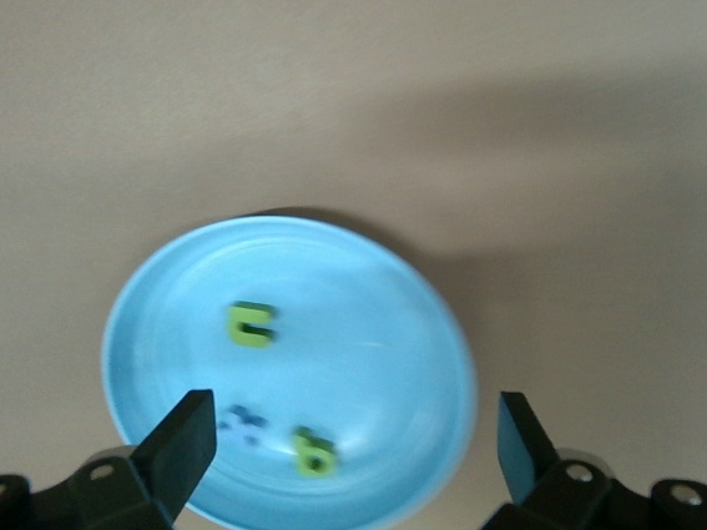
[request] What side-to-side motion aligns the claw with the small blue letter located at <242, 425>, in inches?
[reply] Roughly 3.0 inches to the left for the small blue letter located at <242, 425>.
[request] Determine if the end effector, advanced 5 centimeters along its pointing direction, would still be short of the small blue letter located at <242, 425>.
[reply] yes
